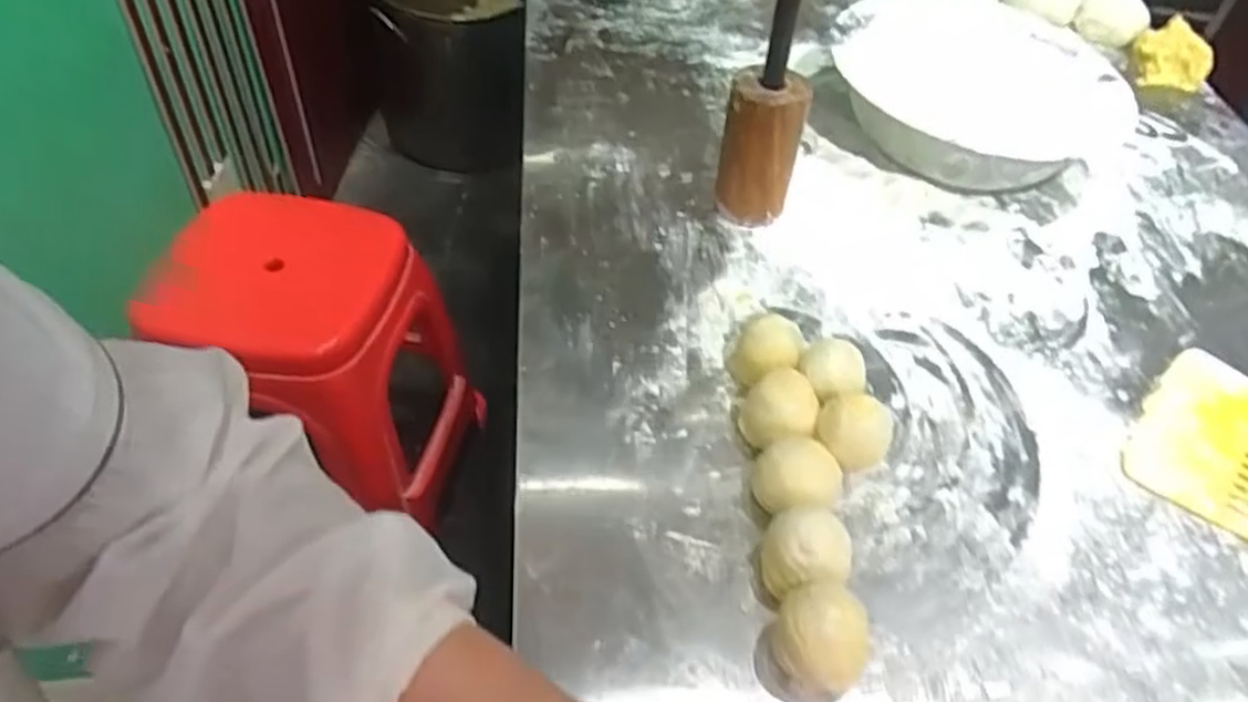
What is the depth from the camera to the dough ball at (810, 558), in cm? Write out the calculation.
Edges: (780, 513), (779, 603)
Physical size across the view ≈ 5.1 cm
Size in the image = √((780 − 779)² + (603 − 513)²) = 90 px
Focal length ≈ 800 px
Depth = focal length × physical size ÷ size in the image = 800 × 5.1 ÷ 90 = 45.3 cm
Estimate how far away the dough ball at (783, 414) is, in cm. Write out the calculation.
Edges: (737, 408), (819, 408)
Physical size across the view ≈ 5.4 cm
Size in the image = 819 − 737 = 82 px
Depth = focal length × physical size ÷ size in the image = 800 × 5.4 ÷ 82 = 52.7 cm
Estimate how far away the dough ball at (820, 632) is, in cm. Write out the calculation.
Edges: (827, 579), (828, 697)
Physical size across the view ≈ 6.3 cm
Size in the image = √((828 − 827)² + (697 − 579)²) = 118 px
Depth = focal length × physical size ÷ size in the image = 800 × 6.3 ÷ 118 = 42.7 cm
